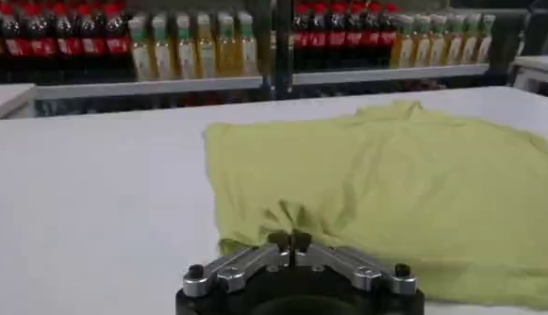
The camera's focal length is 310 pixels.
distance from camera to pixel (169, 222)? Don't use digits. Three hundred thirteen millimetres.
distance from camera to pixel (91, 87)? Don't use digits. One thousand five millimetres.
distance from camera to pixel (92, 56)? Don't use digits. Nine hundred ninety-eight millimetres.
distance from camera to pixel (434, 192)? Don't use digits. Three hundred sixty-eight millimetres.
